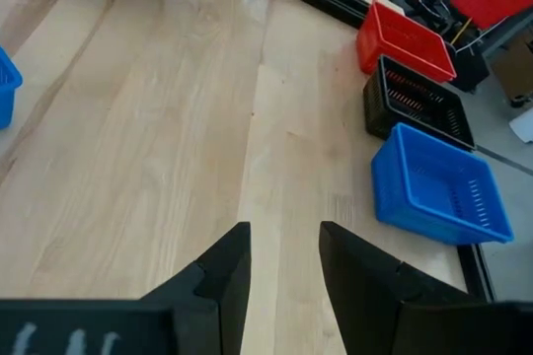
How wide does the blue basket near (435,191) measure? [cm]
about 15.9 cm
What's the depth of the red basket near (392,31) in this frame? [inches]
about 21.7 in
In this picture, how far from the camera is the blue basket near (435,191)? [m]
about 0.429 m
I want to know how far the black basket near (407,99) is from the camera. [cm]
about 49.9 cm
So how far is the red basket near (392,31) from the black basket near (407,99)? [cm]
about 14.2 cm
